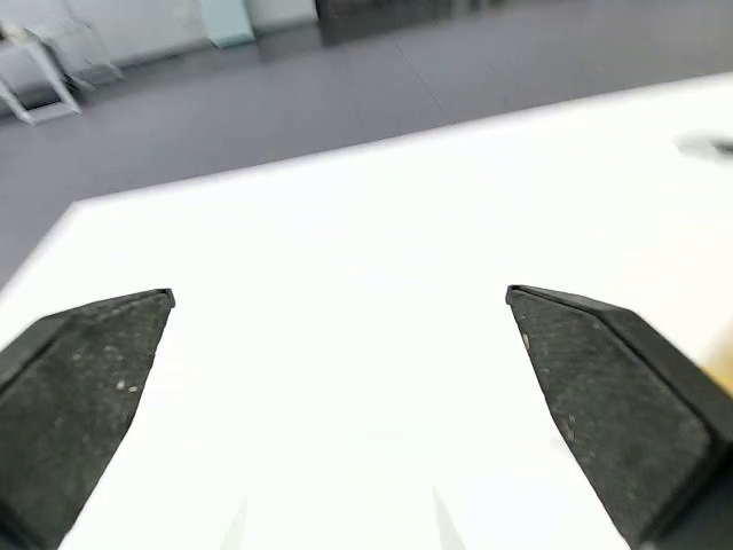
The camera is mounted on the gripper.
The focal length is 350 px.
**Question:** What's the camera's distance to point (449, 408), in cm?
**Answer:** Approx. 20.9 cm.

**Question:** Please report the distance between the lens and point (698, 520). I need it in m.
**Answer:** Approx. 0.048 m.

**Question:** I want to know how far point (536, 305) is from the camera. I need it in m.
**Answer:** Approx. 0.083 m.

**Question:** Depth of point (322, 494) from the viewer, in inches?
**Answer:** Approx. 7.4 in.

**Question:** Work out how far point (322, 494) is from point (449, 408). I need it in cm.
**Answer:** Approx. 8.6 cm.

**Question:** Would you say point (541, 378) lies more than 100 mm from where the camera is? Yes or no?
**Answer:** No.

